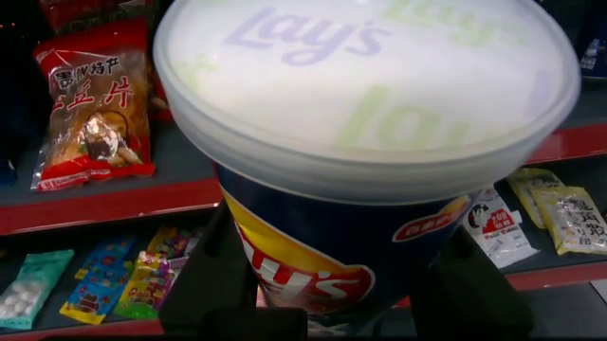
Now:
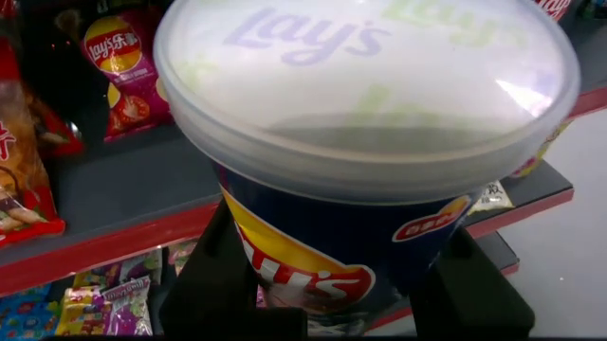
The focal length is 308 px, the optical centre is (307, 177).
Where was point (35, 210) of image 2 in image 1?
[135, 152]
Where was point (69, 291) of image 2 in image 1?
[143, 254]
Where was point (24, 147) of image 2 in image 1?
[137, 102]
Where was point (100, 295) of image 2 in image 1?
[166, 262]
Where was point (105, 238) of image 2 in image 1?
[184, 184]
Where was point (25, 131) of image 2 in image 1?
[141, 90]
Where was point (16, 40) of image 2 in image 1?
[150, 22]
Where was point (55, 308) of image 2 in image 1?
[129, 266]
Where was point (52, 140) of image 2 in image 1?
[158, 105]
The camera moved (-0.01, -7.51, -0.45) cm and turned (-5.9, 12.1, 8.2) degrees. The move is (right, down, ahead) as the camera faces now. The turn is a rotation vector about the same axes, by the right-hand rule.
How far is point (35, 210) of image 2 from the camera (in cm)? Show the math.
Match in image 1: (135, 152)
Lens distortion: small
Corrected for the turn = (135, 152) rotated by (5.9, -12.1, -8.2) degrees = (29, 147)
Shift in y = 147 - 210 = -63 px
Pixels from centre = 147 - 177 = -30 px
Depth = (focal length · move down - pixels from centre · move ahead) / shift = (308 · (-7.51) - (-30) · (-0.45)) / (-63) = (-2313.08 - 13.5) / (-63) = -2326.58 / (-63) = 36.9 cm
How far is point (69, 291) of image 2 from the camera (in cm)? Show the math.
Match in image 1: (143, 254)
Lens distortion: small
Corrected for the turn = (143, 254) rotated by (5.9, -12.1, -8.2) degrees = (67, 260)
Shift in y = 260 - 291 = -31 px
Pixels from centre = 260 - 177 = 83 px
Depth = (focal length · move down - pixels from centre · move ahead) / shift = (308 · (-7.51) - 83 · (-0.45)) / (-31) = (-2313.08 - (-37.35)) / (-31) = -2275.73 / (-31) = 73.4 cm
